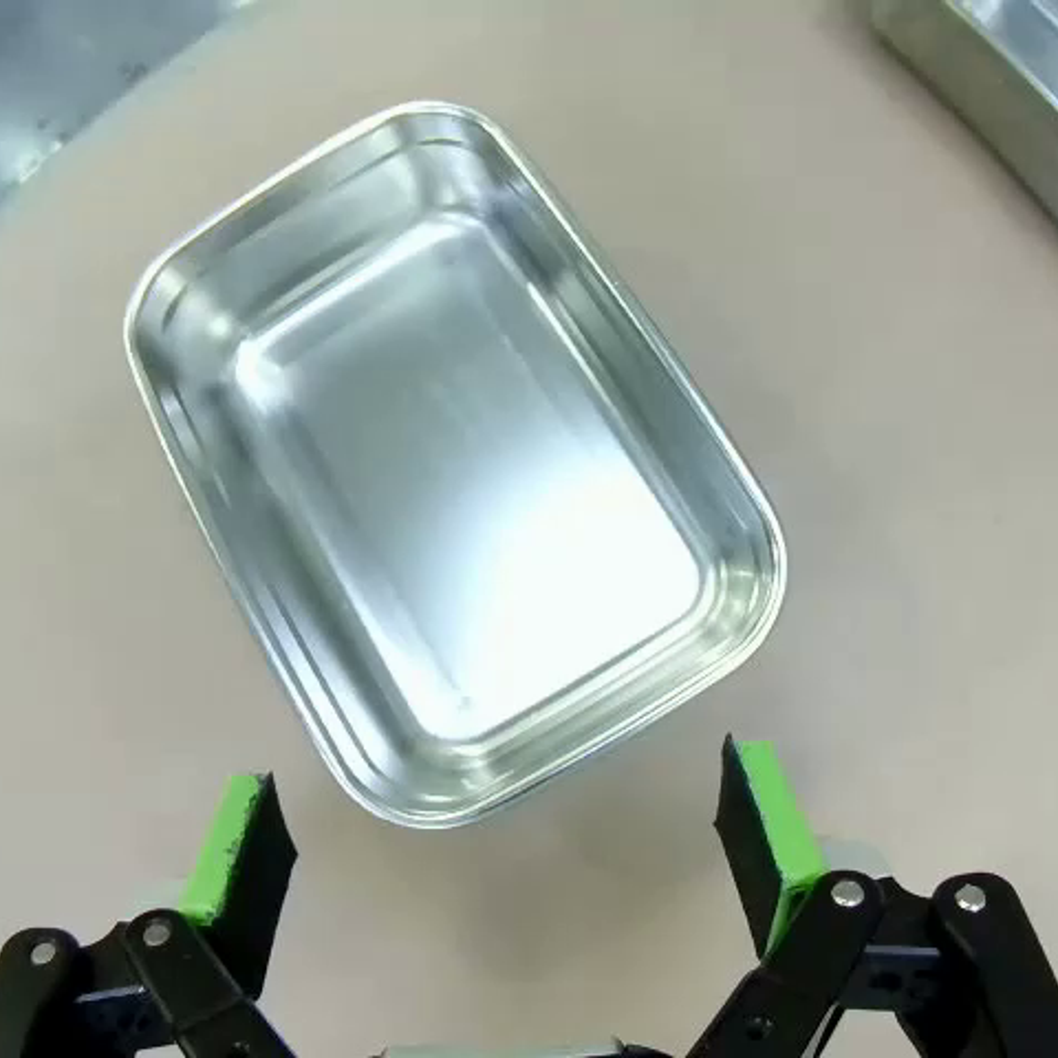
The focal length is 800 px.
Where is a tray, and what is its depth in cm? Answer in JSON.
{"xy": [494, 541], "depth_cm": 25.2}
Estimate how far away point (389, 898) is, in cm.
24.2
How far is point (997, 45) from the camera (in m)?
0.20
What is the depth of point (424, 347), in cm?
26.3
